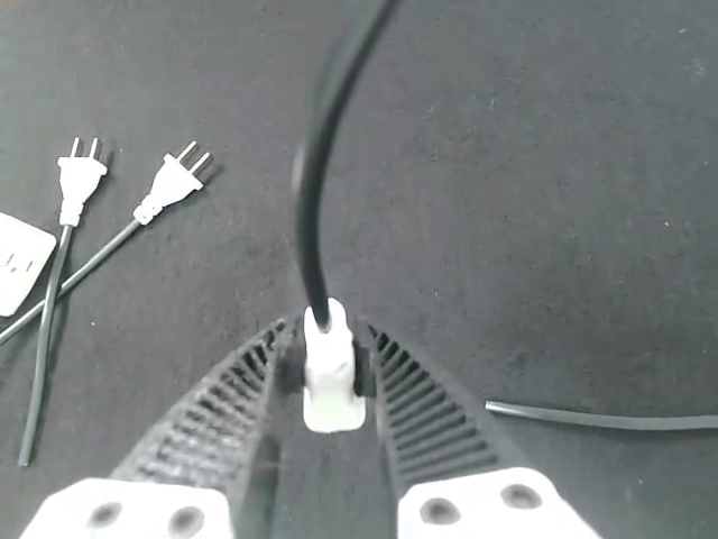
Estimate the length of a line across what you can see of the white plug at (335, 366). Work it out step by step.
Actual size ≈ 1.2 cm
Edges: (305, 366), (355, 366)
Size in the image = 355 - 305 = 50 px
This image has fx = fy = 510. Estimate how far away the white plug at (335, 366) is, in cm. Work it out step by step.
Distance = focal length * actual size / size in the image = 510 * 1.2 / 50 = 12.2 cm
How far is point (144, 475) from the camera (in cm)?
8.3
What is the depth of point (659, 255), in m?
0.222
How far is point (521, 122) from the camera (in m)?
0.256
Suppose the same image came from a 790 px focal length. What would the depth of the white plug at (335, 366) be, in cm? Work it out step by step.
Distance = focal length * actual size / size in the image = 790 * 1.2 / 50 = 19.0 cm
